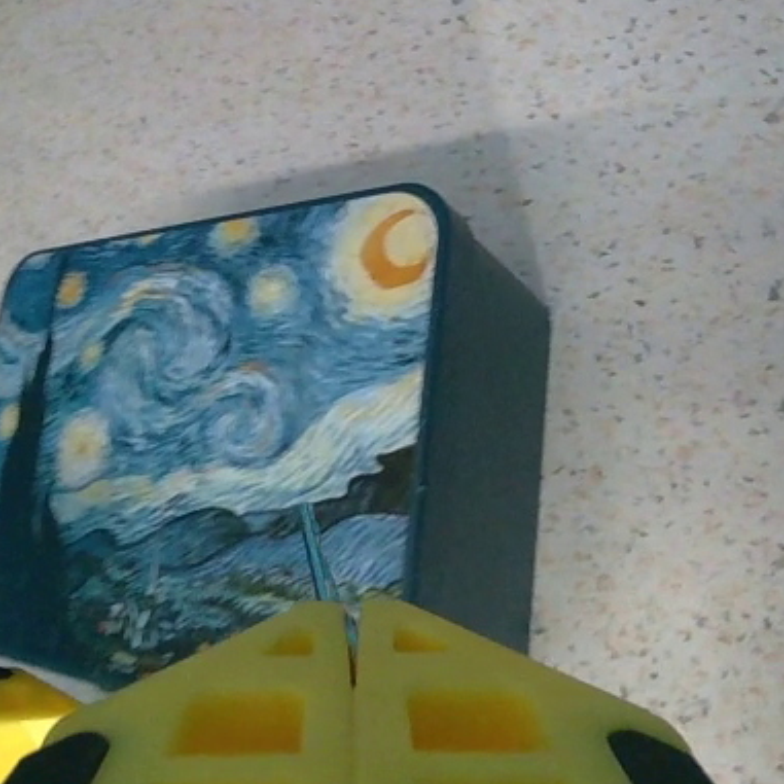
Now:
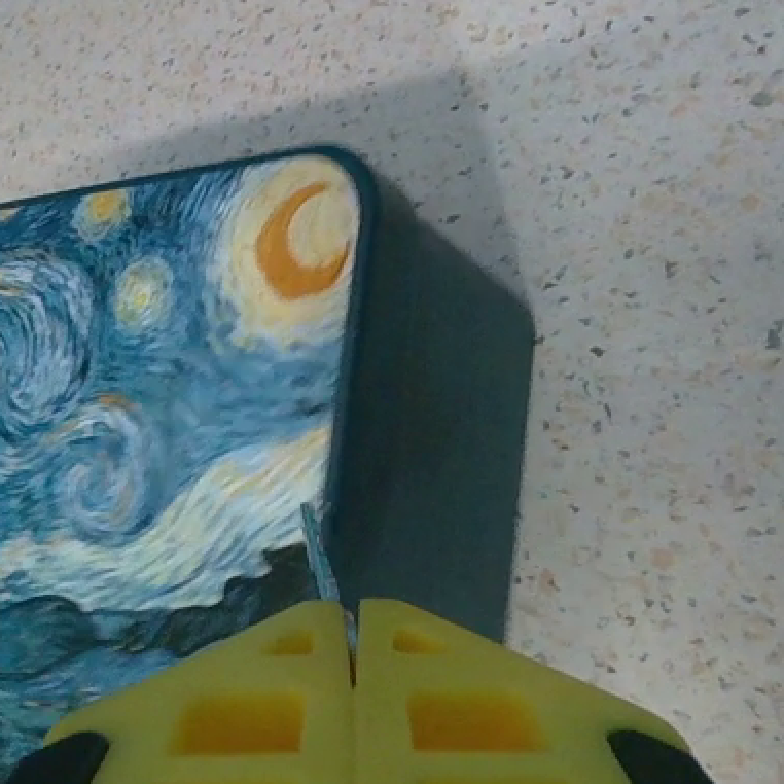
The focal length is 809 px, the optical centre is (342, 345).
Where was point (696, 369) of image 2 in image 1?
[715, 315]
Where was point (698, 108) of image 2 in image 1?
[724, 122]
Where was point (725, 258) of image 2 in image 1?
[740, 234]
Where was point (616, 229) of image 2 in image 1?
[657, 212]
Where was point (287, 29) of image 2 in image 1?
[388, 48]
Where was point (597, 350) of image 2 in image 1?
[640, 302]
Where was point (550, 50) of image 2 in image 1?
[611, 75]
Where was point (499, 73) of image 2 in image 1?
[567, 90]
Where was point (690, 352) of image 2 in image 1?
[711, 303]
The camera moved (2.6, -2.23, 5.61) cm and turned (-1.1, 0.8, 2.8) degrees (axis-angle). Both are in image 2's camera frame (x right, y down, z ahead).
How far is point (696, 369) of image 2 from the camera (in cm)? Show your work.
Same point in image 1: (715, 315)
Lens distortion: small
Without the rotation = (715, 315) rotated by (1.1, -0.8, -2.8) degrees = (700, 282)
Shift in y = 282 − 369 = -87 px
Pixels from centre = 282 − 345 = -63 px
Depth = (focal length × move down − pixels from centre × move ahead) ÷ shift = (809 × (-2.23) − (-63) × 5.61) ÷ (-87) = (-1804.07 − (-353.43)) ÷ (-87) = -1450.64 ÷ (-87) = 16.7 cm
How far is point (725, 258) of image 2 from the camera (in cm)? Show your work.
Same point in image 1: (740, 234)
Lens distortion: small
Without the rotation = (740, 234) rotated by (1.1, -0.8, -2.8) degrees = (721, 200)
Shift in y = 200 − 258 = -58 px
Pixels from centre = 200 − 345 = -145 px
Depth = (focal length × move down − pixels from centre × move ahead) ÷ shift = (809 × (-2.23) − (-145) × 5.61) ÷ (-58) = (-1804.07 − (-813.45)) ÷ (-58) = -990.62 ÷ (-58) = 17.1 cm
